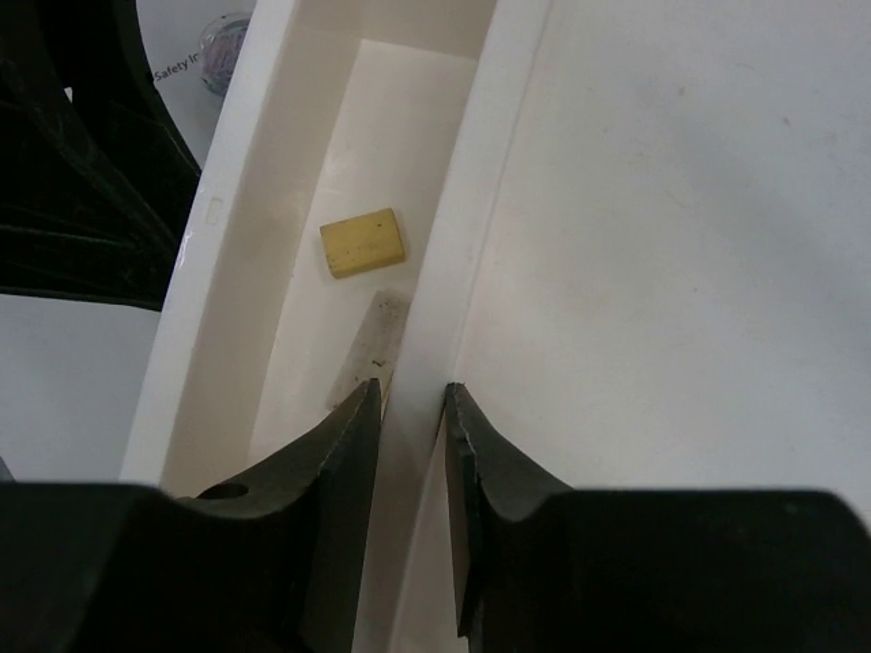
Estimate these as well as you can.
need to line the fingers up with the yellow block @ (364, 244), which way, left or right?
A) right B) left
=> B
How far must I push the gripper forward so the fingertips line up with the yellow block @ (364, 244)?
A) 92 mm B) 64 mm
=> A
